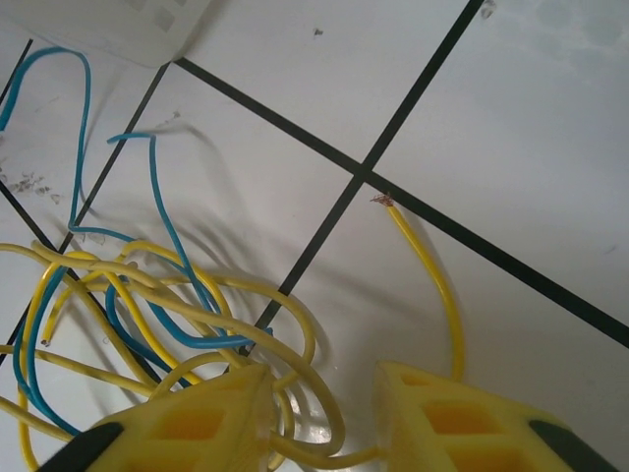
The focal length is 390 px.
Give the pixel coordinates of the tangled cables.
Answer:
[147, 295]

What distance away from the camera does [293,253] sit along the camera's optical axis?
0.400ft

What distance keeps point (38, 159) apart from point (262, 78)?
126mm

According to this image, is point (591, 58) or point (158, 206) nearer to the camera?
point (591, 58)

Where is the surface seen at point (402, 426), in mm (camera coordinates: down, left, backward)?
(31, -15, -63)

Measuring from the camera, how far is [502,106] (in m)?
0.10

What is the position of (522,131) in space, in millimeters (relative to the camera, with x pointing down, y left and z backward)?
(-28, -54, -99)

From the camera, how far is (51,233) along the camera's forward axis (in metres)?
0.17

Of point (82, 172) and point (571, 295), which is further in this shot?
point (82, 172)

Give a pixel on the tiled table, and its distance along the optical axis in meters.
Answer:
[511, 117], 0.100 meters

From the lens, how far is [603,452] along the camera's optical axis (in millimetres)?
84

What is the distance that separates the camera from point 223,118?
0.461ft

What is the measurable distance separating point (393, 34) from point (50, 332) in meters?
0.18

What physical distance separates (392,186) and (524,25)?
54 mm

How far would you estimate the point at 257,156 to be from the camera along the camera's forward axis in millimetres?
132

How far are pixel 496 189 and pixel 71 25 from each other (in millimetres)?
137

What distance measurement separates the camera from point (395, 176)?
11.1 cm

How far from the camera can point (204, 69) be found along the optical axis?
147 mm

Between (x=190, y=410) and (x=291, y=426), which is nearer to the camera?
(x=190, y=410)
